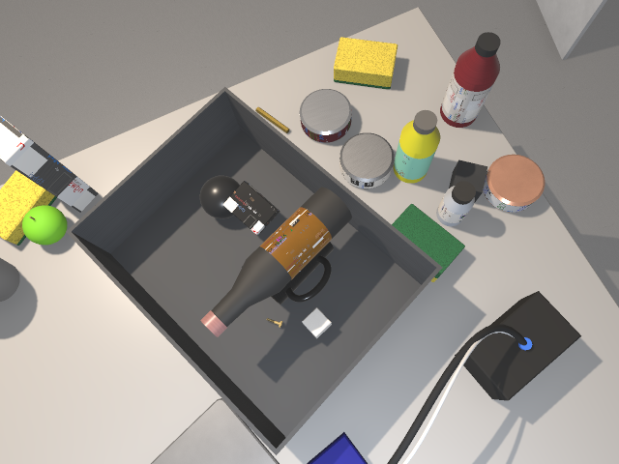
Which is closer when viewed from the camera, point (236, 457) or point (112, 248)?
point (236, 457)

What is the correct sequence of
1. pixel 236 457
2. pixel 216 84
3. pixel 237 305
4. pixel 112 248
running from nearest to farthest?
pixel 237 305
pixel 236 457
pixel 112 248
pixel 216 84

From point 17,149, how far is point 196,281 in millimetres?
297

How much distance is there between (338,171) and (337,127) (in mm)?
71

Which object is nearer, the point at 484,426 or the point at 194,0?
the point at 484,426

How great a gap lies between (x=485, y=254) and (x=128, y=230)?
55.1 cm

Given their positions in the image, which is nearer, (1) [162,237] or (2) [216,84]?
(1) [162,237]

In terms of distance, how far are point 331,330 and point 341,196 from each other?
196 mm

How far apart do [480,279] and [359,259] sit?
0.181 meters

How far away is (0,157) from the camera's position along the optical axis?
61.5 centimetres

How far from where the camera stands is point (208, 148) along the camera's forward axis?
77.6 cm

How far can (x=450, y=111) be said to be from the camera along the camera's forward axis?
2.522 feet

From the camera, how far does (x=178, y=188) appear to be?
790 mm

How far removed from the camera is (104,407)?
69.8 cm

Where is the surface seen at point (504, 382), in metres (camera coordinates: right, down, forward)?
(0.245, 0.189, 0.609)

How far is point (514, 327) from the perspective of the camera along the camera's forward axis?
628 millimetres

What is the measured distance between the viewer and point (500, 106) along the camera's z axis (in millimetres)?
1493

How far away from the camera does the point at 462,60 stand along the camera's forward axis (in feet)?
2.238

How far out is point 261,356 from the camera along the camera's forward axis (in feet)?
2.309

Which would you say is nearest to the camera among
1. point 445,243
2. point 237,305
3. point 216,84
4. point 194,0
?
point 237,305

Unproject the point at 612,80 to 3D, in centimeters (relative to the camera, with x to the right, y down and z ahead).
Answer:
(93.6, -46.7, 149.6)

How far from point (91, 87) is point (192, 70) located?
13.45 inches

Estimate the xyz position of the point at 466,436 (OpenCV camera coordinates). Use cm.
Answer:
(21.3, 27.8, 65.9)
